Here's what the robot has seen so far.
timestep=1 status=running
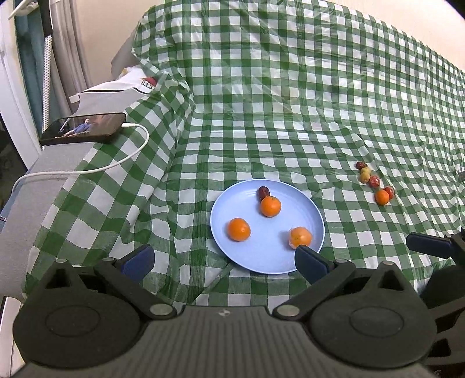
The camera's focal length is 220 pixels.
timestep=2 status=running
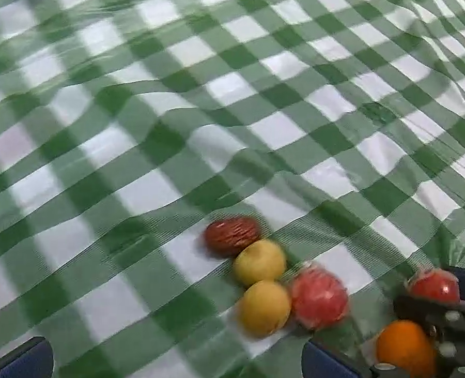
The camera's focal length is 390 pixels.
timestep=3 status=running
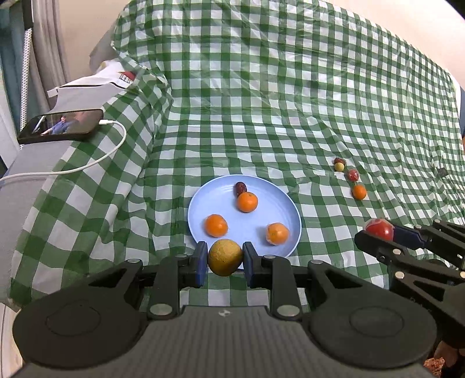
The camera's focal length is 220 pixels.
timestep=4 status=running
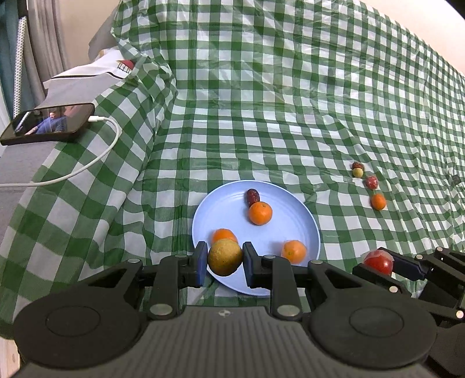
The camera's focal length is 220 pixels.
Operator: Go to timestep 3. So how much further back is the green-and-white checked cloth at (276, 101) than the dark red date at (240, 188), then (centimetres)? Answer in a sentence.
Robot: The green-and-white checked cloth at (276, 101) sits 21.4 cm further back.
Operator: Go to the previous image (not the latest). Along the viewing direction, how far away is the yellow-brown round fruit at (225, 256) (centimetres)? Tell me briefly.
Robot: 12.3 cm.
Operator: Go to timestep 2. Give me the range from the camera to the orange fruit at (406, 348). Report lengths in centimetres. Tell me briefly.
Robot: Somewhere near 15.9 cm.
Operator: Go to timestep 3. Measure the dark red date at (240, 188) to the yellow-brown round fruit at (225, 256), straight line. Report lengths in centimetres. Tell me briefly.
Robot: Just about 29.9 cm.
